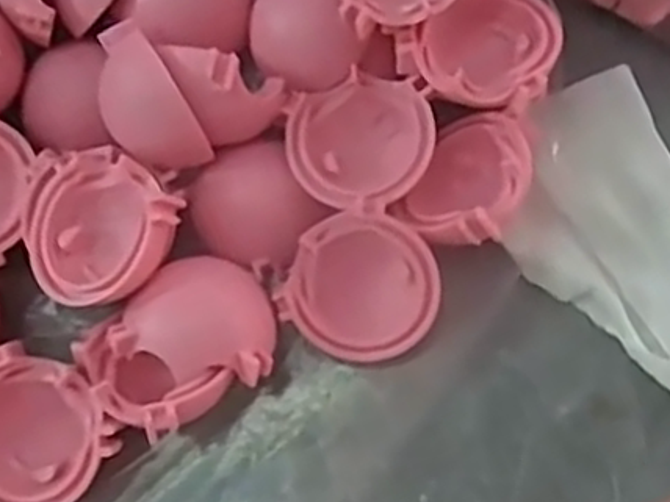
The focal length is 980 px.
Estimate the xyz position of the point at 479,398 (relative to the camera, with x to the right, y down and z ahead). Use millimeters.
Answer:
(29, 30, 200)

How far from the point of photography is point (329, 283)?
0.646ft

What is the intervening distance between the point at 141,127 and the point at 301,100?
3.2cm

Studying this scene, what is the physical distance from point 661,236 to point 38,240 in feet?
0.409

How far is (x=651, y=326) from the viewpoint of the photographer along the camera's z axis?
19.6cm

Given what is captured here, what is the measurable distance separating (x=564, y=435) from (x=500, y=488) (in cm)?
1.6

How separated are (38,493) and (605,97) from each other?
0.454 feet

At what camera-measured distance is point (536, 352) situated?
200 mm

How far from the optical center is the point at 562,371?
199 mm

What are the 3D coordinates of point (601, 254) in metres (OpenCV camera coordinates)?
(0.055, 0.001, 0.200)

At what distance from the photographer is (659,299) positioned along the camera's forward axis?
0.645 ft

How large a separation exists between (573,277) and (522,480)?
41 mm

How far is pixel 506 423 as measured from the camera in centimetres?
19.8

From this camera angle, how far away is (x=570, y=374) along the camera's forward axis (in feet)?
0.651

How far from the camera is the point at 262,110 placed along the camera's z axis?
0.194m

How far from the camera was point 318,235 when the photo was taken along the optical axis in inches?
7.63

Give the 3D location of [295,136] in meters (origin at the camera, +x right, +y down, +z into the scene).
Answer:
(-0.008, -0.023, 0.199)

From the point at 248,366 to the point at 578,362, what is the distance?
67mm
